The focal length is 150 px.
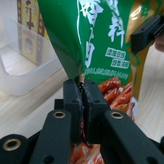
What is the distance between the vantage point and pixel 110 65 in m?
0.150

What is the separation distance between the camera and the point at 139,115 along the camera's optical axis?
25.5 centimetres

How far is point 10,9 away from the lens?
0.871ft

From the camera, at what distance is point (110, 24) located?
139mm

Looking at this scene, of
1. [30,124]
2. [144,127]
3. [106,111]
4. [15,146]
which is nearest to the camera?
[15,146]

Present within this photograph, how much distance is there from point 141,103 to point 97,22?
192mm

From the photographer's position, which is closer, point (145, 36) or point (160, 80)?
point (145, 36)

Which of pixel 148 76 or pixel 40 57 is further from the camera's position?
pixel 148 76

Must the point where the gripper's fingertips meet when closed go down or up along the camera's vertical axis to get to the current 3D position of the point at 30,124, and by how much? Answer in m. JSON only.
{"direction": "down", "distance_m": 0.049}

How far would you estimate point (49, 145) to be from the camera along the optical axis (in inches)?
2.02

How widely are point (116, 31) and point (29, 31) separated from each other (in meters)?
0.156

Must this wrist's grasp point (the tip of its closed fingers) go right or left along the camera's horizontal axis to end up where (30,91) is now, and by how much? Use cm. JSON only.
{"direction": "left", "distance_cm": 7.9}

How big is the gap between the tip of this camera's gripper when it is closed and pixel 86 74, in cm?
2.0

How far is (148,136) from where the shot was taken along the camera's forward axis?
23.0 cm

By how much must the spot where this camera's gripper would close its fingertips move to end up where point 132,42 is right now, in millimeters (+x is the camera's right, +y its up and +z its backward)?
(56, 50, -52)

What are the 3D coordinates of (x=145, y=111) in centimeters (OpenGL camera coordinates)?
(10.8, -4.9, -26.5)

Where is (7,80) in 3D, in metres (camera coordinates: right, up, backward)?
(-0.094, 0.001, -0.179)

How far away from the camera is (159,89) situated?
1.036 ft

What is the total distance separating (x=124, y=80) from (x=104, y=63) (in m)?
0.036

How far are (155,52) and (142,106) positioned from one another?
0.218m

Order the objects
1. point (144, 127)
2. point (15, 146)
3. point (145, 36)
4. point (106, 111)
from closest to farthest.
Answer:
point (15, 146) < point (106, 111) < point (145, 36) < point (144, 127)

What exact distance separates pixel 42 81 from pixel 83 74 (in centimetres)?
14.7

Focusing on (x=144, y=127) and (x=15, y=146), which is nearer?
(x=15, y=146)

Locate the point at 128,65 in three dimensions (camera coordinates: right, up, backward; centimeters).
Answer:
(4.9, 1.7, -16.5)

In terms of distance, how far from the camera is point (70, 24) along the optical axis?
0.318ft

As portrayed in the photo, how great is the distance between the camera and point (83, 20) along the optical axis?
0.101 meters

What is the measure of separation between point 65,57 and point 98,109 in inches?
2.19
